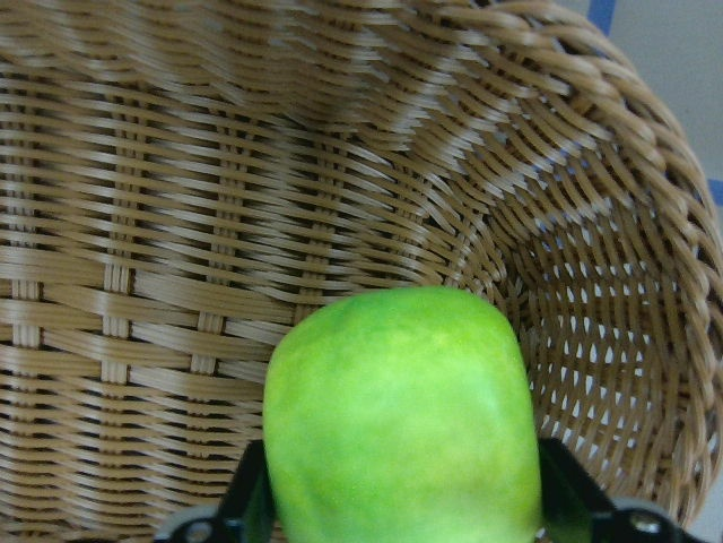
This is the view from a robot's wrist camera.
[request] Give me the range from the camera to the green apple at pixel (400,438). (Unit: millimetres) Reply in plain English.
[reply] Roughly 129 millimetres from the viewpoint.
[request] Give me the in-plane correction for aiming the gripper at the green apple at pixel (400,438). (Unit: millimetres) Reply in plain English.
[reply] Move 3 millimetres to the left and 20 millimetres up.
